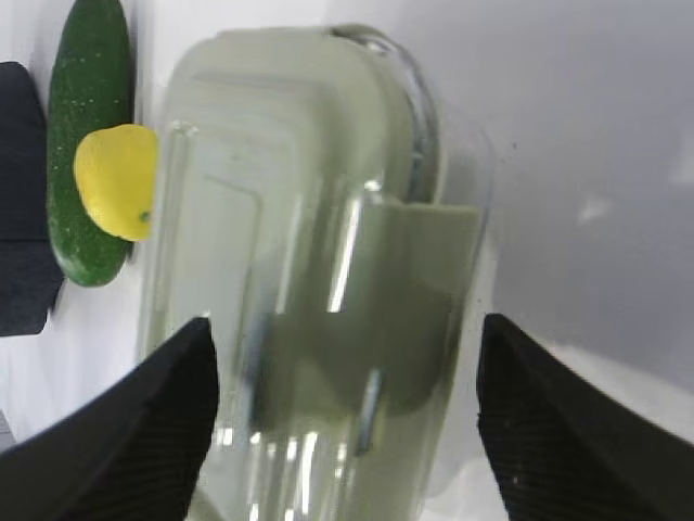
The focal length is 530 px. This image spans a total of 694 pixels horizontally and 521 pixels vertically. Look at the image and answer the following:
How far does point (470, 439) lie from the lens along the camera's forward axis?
0.480 feet

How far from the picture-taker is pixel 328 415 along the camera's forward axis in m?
0.10

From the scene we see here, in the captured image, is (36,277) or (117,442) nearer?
(117,442)

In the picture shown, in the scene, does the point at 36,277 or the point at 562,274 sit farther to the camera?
the point at 36,277

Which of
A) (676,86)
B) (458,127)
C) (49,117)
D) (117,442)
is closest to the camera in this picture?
(117,442)

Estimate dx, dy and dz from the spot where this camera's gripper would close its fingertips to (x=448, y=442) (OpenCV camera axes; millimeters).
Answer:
(29, 32, 31)

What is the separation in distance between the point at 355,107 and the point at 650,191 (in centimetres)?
6.4

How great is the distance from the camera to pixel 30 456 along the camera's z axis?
6.8 centimetres

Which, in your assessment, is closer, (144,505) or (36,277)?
(144,505)

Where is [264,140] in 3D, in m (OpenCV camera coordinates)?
(-0.018, -0.021, 0.111)

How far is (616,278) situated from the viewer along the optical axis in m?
0.12

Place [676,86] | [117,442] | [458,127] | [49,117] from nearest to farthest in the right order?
1. [117,442]
2. [676,86]
3. [458,127]
4. [49,117]

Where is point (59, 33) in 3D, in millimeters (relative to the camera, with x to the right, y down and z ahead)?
(-234, -168, 433)

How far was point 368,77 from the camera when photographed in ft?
0.31

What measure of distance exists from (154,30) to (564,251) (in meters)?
0.25

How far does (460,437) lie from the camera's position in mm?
149

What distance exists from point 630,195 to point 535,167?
0.91 inches

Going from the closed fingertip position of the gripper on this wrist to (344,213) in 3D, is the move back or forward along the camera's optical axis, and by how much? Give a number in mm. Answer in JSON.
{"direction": "back", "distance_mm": 24}

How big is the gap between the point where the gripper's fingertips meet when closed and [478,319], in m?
0.04

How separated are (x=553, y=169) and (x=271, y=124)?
0.219 ft

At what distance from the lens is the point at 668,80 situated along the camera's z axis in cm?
10.7

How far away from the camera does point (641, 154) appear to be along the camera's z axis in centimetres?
11.1

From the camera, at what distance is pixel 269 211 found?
0.363ft

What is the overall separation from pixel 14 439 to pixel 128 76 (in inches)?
18.40

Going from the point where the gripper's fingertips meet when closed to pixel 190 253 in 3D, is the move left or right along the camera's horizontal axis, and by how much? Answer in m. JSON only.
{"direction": "left", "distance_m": 0.040}

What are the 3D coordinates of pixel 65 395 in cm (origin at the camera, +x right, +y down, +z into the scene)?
(-23.1, 12.6, 43.6)

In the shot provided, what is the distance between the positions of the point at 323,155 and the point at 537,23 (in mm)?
68
